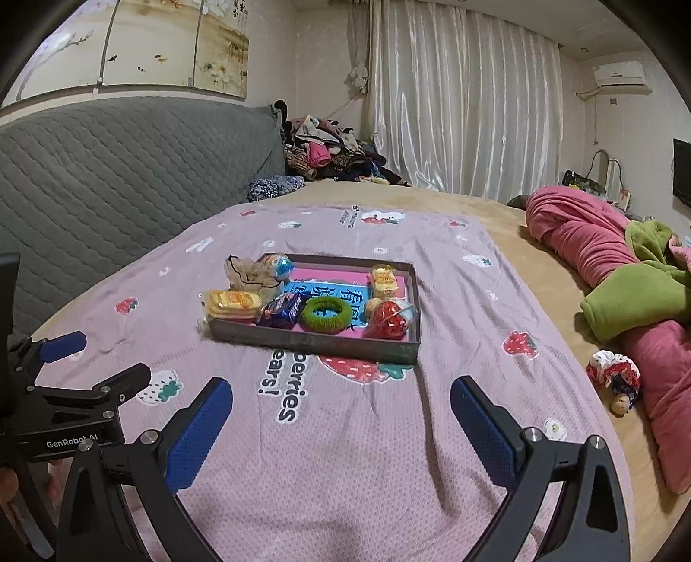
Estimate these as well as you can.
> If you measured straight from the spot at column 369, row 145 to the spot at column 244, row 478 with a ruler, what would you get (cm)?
266 centimetres
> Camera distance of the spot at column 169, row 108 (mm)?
655 millimetres
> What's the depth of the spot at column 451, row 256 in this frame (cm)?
58 centimetres
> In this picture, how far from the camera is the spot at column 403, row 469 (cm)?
20 centimetres
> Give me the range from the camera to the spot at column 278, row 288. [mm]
444 millimetres
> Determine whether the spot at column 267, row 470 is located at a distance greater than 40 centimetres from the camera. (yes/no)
No
